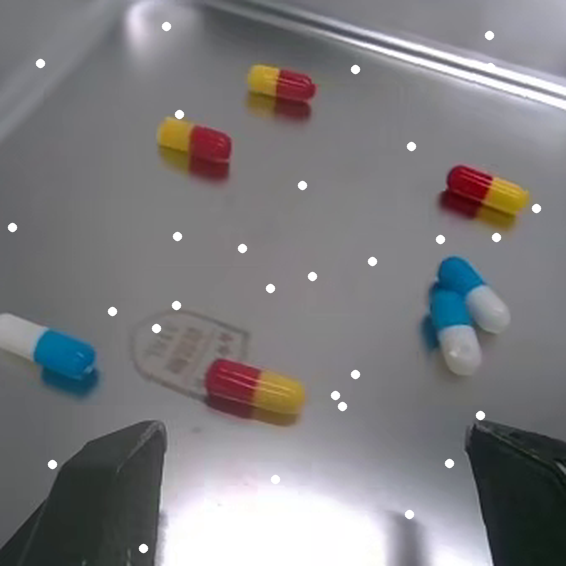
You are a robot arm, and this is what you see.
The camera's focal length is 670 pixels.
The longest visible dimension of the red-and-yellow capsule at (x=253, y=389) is 2.1 centimetres.
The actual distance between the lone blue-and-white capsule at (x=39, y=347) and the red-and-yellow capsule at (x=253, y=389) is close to 4.4 centimetres.
